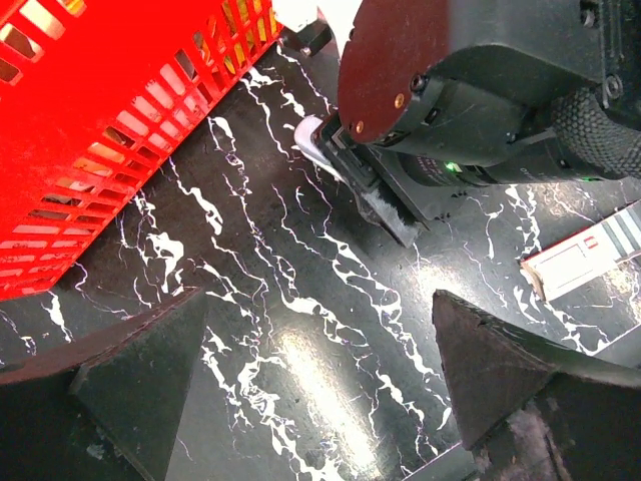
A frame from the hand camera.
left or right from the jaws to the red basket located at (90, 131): left
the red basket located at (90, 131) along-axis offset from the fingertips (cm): 14
